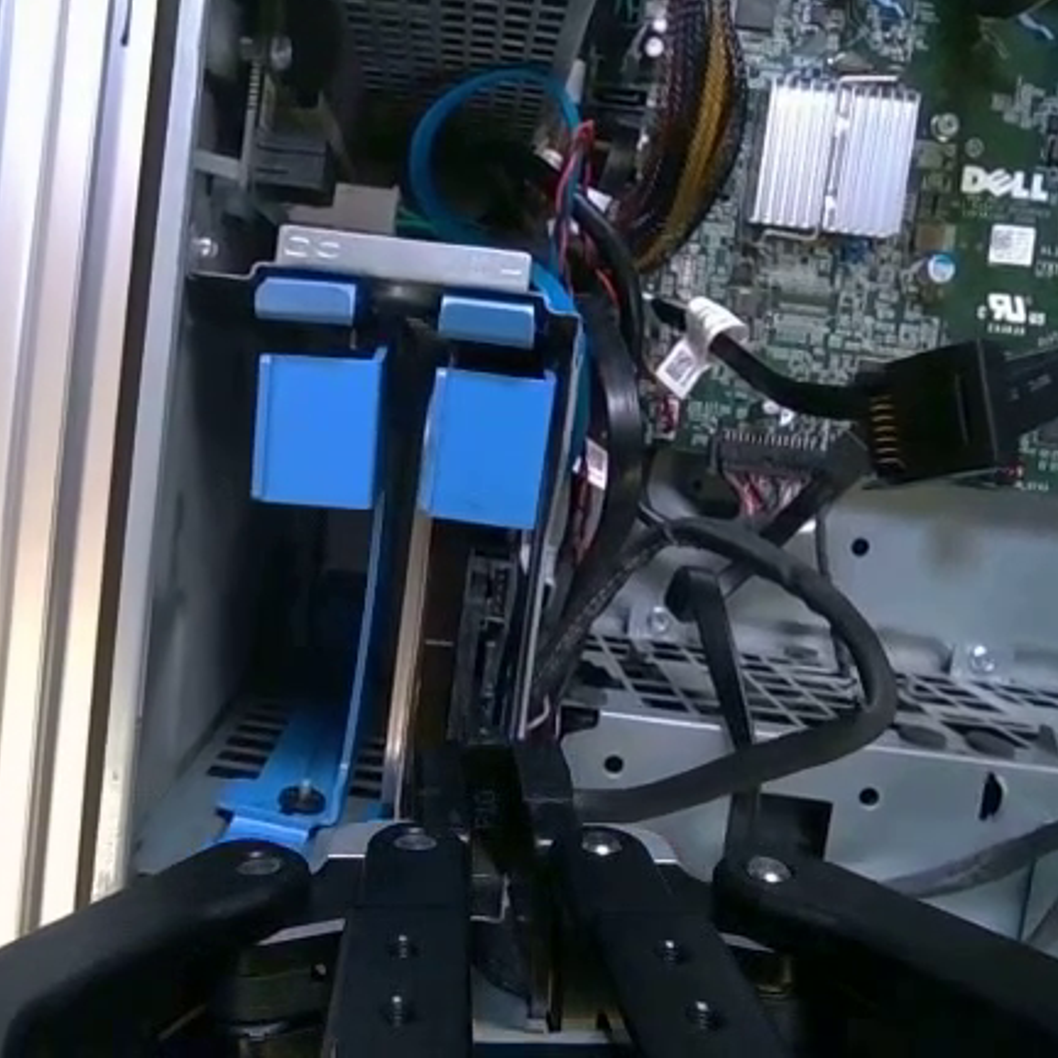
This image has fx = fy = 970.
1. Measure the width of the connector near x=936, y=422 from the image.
1.6 centimeters
